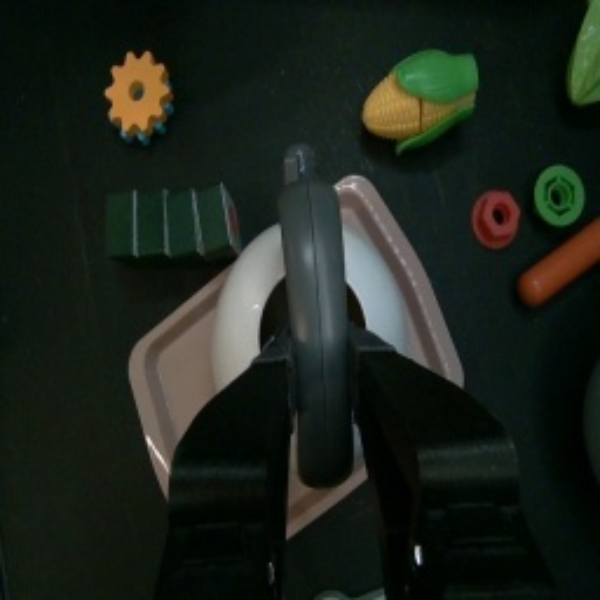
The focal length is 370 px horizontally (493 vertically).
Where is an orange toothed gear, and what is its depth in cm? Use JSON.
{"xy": [141, 94], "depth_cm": 31.3}
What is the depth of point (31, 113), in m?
0.33
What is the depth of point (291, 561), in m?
0.26
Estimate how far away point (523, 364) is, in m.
0.27
